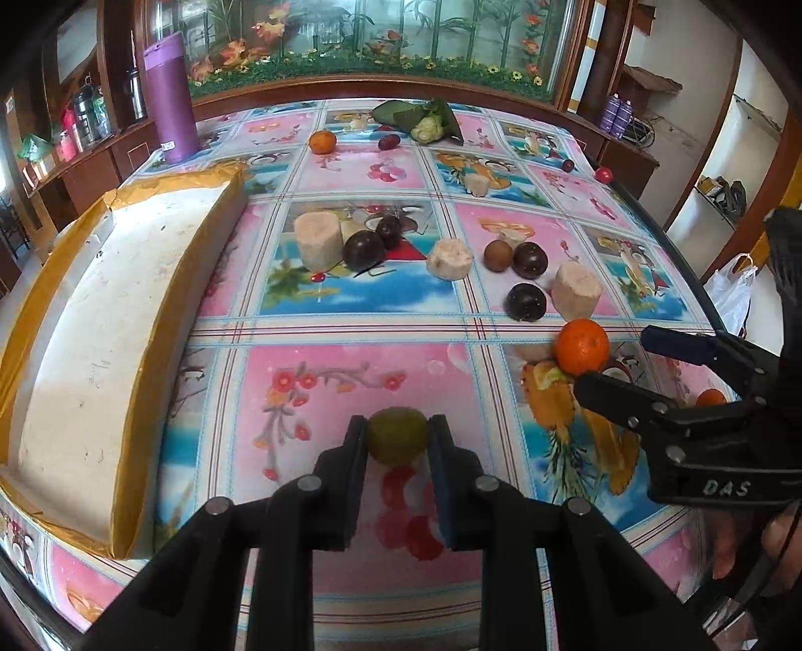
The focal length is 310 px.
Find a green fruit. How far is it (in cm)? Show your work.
Location: (398, 434)
Edge pixels: (397, 406), (397, 466)
Size in pixels = 466 − 406 = 60 px
Real size ≈ 2.4 cm
Distance from the camera = focal length × real size ÷ size in pixels = 310 × 2.4 ÷ 60 = 12.4 cm
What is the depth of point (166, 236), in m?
0.207
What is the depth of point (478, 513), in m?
0.069
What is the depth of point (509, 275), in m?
0.209
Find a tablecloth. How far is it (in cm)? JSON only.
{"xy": [320, 401], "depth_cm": 14.6}
